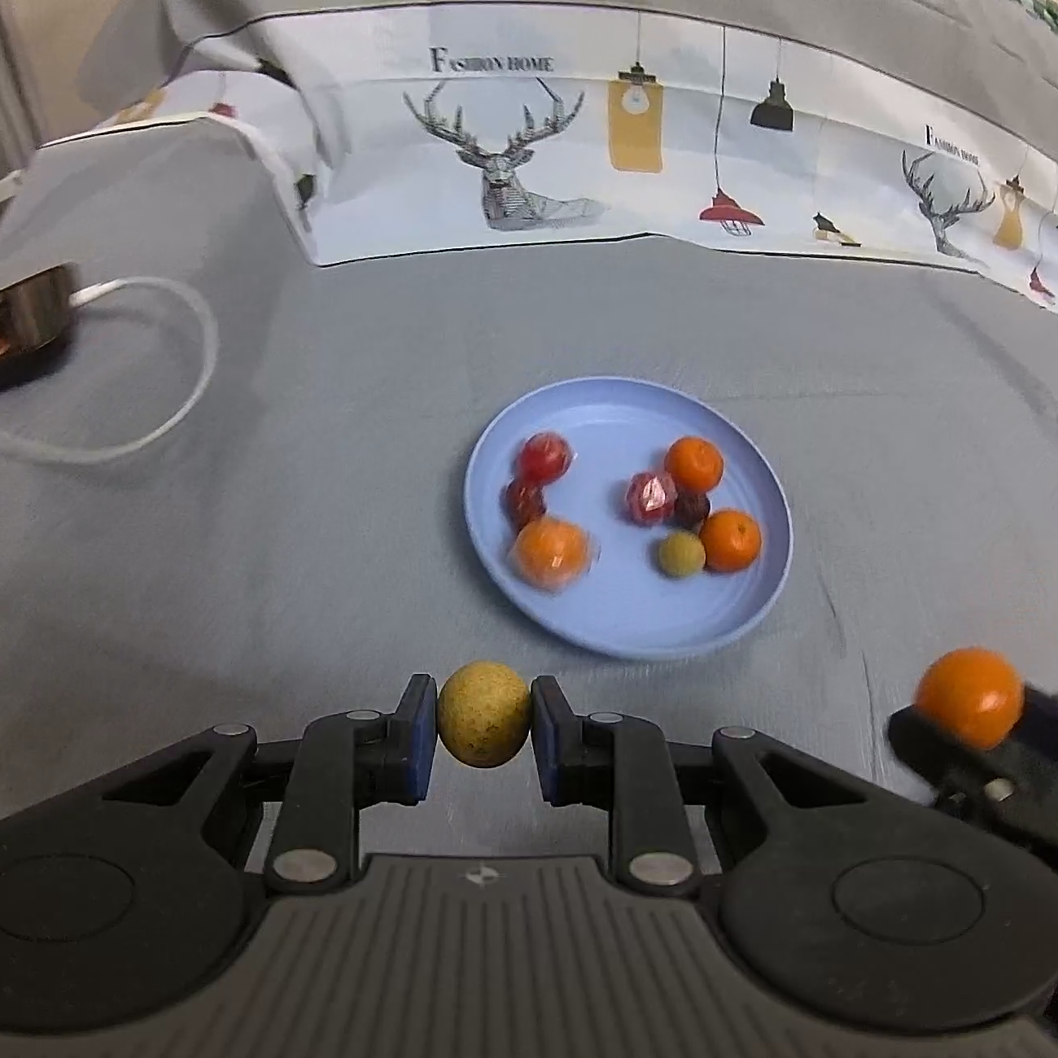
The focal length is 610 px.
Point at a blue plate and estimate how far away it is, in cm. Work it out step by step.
Location: (619, 427)
Endpoints: (477, 442), (779, 593)
Size in the image = sqrt((779 - 477)^2 + (593 - 442)^2) = 338 px
Actual size: about 20.0 cm
Depth = focal length * actual size / size in the image = 610 * 20.0 / 338 = 36.1 cm
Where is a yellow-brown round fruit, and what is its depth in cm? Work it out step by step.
Location: (484, 706)
Endpoints: (484, 661), (484, 767)
Size in the image = 767 - 661 = 106 px
Actual size: about 2.4 cm
Depth = focal length * actual size / size in the image = 610 * 2.4 / 106 = 13.8 cm
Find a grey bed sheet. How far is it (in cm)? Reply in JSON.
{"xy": [959, 446], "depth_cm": 41.0}
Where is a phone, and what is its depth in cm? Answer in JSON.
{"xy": [5, 339], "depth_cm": 20.1}
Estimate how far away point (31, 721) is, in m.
0.168
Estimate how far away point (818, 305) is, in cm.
49.4
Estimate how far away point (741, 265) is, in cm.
51.9
